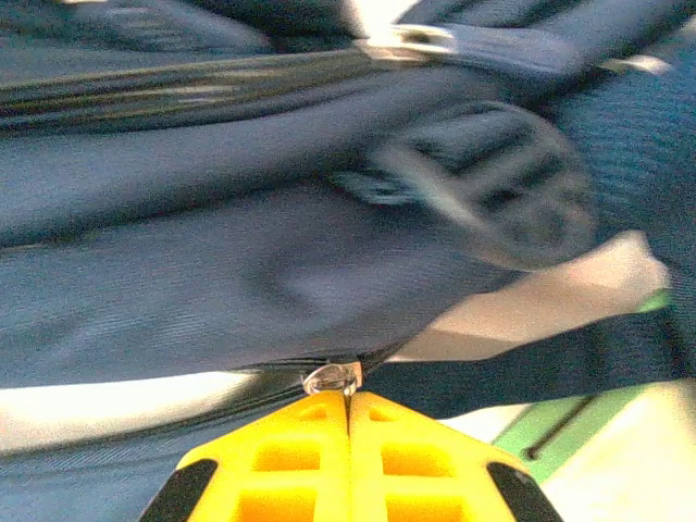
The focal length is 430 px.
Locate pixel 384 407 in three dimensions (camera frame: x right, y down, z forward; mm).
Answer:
(7, 28, 82)

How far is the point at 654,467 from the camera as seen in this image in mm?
131

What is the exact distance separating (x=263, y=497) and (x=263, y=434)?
0.044 feet

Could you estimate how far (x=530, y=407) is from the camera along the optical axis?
0.495 ft

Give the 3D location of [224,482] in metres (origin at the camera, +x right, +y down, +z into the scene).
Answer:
(-0.017, 0.031, 0.059)

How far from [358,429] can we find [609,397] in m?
0.112

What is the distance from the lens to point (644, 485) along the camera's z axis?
13.0 centimetres

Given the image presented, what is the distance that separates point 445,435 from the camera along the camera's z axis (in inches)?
2.83

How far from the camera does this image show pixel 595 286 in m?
0.161

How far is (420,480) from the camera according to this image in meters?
0.060

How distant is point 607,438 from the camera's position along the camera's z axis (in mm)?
138

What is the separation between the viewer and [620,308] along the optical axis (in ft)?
0.523

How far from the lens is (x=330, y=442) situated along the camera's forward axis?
7.0 centimetres

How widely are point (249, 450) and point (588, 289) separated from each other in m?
0.144

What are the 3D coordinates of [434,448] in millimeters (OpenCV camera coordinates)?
(15, 31, 71)
